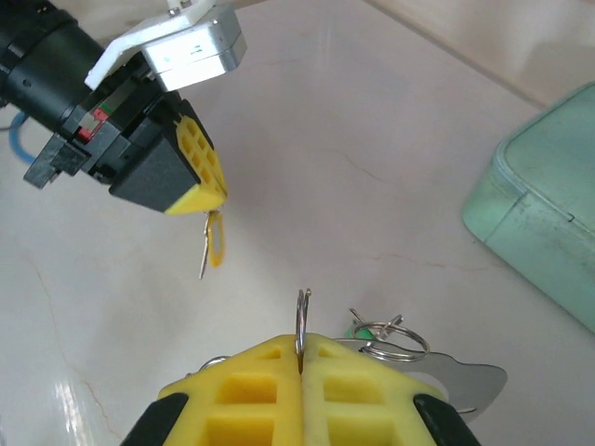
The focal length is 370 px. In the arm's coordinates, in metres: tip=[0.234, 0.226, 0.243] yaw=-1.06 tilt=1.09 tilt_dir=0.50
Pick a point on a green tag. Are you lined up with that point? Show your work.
Green tag: pixel (363, 333)
Going straight down, the gripper lands at: (291, 441)
Offset right in the picture ≈ 0.064 m
Offset up in the picture ≈ 0.086 m
Picture right, in the arm's axes = (cos(yaw), sin(yaw)) = (cos(-1.06), sin(-1.06)) = (0.489, -0.872)
Picture up, in the arm's axes = (-sin(yaw), cos(yaw)) = (0.872, 0.489)
Move = offset right × picture right + offset up × picture up = 0.064 × (0.489, -0.872) + 0.086 × (0.872, 0.489) = (0.106, -0.014) m
Goal = tip + move = (0.234, 0.226) + (0.106, -0.014) = (0.340, 0.212) m
Length of the move = √(0.106² + (-0.014)²) = 0.107 m
Lined up (within 0.02 m)? 0.107 ≥ 0.02, so no
